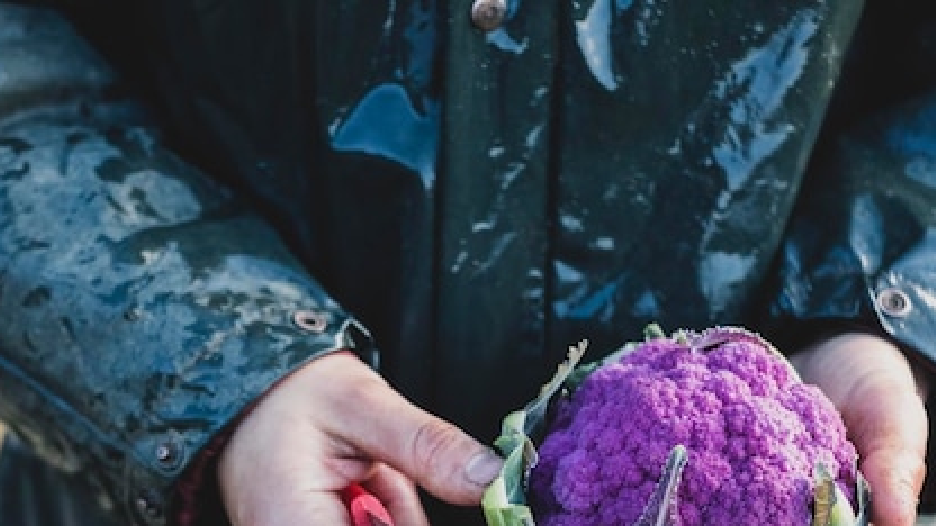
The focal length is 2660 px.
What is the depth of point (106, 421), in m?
1.033
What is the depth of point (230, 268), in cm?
103.0
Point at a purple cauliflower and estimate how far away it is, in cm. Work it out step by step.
Position in the image: (680, 495)
Edges: (491, 491), (865, 500)
Size in the image = √((865 − 491)² + (500 − 491)²) = 374 px
Actual size ≈ 13.5 cm
Depth = focal length × actual size ÷ size in the image = 2660 × 13.5 ÷ 374 = 96.0 cm
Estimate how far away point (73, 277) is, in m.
1.035
